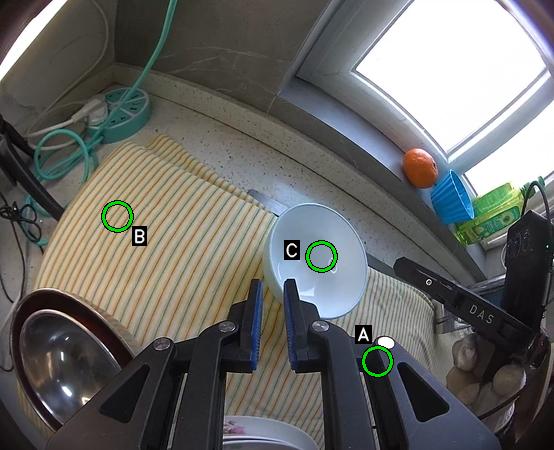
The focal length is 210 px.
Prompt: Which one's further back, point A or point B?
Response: Point B.

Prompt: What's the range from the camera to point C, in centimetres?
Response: About 22.0 cm.

